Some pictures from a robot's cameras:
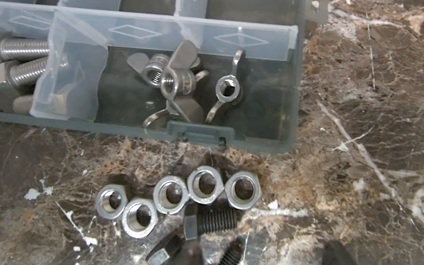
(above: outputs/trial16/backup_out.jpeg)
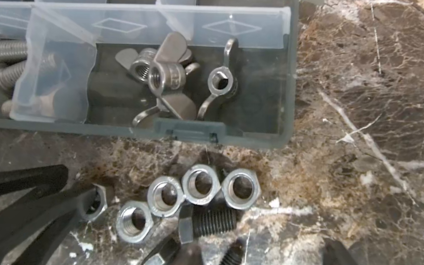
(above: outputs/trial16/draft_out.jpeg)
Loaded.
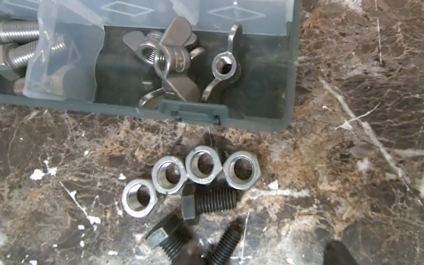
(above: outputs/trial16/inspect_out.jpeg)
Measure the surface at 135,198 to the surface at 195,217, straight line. 2.0 inches.
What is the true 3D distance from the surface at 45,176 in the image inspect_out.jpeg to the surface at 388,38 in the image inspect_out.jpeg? 10.6 inches.
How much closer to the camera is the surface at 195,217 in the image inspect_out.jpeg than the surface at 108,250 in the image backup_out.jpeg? 1.4 inches.
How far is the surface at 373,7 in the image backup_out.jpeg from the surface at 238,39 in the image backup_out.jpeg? 4.5 inches.
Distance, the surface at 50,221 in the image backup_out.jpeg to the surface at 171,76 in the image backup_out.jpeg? 5.4 inches.
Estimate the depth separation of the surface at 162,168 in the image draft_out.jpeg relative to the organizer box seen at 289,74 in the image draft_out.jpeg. 2.7 inches.
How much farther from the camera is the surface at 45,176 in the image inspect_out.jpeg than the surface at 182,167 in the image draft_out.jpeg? 1.4 inches.
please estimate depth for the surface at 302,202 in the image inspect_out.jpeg 7.4 inches.
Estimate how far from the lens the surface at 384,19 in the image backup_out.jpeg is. 7.5 inches.
